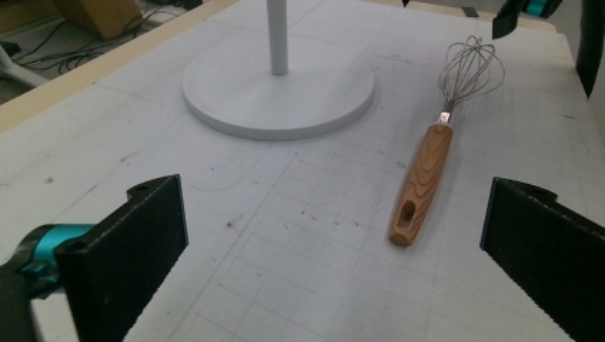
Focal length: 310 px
Input: Which side of the photo, bottom or top, should a crop start from so that the wooden handle disappears before the whisk?
Output: bottom
Input: Gust hitting the whisk on its centre-facing side: would it move left or right in the photo?
Output: right
